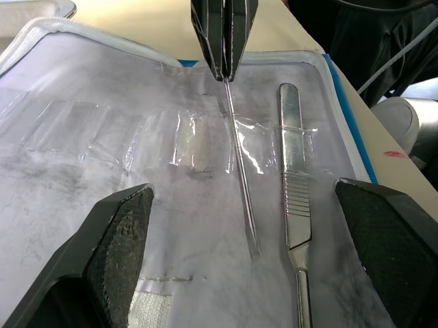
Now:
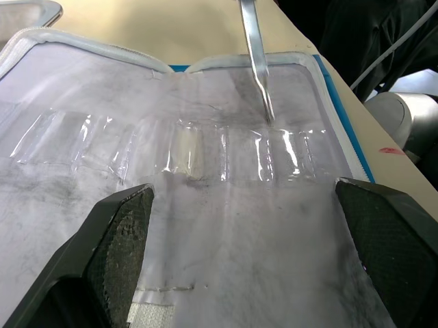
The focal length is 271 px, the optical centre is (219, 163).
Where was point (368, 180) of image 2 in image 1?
[370, 181]
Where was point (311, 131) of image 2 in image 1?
[316, 130]
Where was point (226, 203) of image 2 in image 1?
[228, 198]
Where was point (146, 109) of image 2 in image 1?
[154, 102]
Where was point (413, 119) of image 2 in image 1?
[421, 124]
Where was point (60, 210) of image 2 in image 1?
[66, 197]
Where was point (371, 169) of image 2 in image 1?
[375, 171]
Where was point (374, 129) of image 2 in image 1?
[380, 131]
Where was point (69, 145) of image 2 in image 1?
[76, 135]
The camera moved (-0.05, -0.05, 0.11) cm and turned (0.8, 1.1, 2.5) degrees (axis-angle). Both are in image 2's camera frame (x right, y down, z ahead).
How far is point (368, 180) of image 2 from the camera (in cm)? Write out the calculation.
Same point in image 1: (370, 181)
Lens distortion: small
With the camera's turn undone = (370, 181) rotated by (-0.8, -1.1, -2.5) degrees = (364, 178)
Disparity in x = 364 - 368 = -4 px, too small to triangulate
Depth ~ 10.9 cm
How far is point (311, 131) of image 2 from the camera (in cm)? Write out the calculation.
Same point in image 1: (316, 130)
Lens distortion: small
With the camera's turn undone = (316, 130) rotated by (-0.8, -1.1, -2.5) degrees = (309, 130)
Disparity in x = 309 - 311 = -2 px, too small to triangulate
Depth ~ 13.1 cm
